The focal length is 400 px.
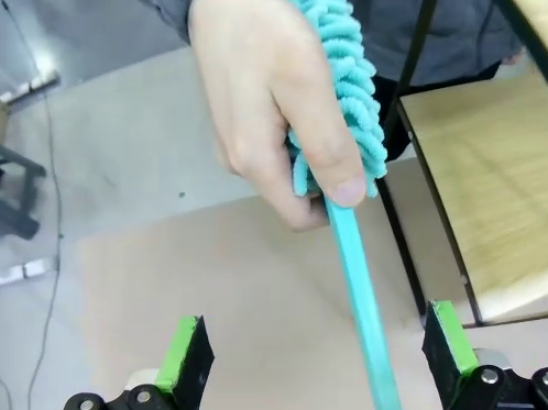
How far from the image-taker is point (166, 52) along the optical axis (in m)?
1.72

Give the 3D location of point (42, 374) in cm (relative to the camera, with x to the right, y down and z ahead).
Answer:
(-91.1, 66.3, 128.2)

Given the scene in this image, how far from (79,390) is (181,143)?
41.05 inches

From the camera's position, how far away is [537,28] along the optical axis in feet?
0.44

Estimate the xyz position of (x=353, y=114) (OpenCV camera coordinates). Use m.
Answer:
(0.035, -0.040, 0.173)

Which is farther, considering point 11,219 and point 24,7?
point 24,7

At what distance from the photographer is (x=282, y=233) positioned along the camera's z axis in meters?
0.47

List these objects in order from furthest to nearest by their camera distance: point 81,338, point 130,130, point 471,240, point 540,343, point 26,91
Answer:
point 26,91, point 130,130, point 81,338, point 540,343, point 471,240

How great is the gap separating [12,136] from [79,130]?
439 mm

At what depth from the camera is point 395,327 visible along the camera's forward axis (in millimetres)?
417

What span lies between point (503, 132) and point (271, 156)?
248 millimetres

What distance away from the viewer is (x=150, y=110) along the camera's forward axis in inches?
63.80

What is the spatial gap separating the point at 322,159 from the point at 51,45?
7.416ft

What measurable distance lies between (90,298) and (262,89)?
40.8 centimetres

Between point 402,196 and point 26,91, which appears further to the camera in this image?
point 26,91

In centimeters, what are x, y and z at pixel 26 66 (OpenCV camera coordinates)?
(-136.5, -75.1, 180.9)

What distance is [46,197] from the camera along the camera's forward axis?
1.54m

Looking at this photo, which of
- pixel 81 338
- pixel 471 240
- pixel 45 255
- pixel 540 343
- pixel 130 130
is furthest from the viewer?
pixel 130 130

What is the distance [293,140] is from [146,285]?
35.2 cm

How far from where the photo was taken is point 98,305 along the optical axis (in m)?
0.46

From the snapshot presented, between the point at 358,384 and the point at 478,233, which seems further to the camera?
the point at 358,384

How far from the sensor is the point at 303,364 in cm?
41.4

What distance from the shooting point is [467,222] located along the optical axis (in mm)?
286
